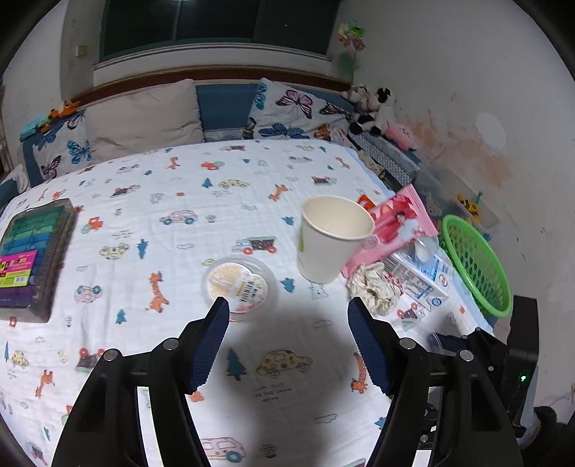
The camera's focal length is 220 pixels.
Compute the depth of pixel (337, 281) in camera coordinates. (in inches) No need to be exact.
Roughly 10 inches.

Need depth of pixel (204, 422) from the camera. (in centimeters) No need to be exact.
It's 13 centimeters away.

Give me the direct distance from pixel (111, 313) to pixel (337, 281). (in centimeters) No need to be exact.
About 27 centimeters, straight-line.

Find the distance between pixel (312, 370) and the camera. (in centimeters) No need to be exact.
19 centimeters, roughly.

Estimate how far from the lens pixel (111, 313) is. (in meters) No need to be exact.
Depth: 0.18 meters.

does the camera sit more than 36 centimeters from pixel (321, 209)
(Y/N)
N.

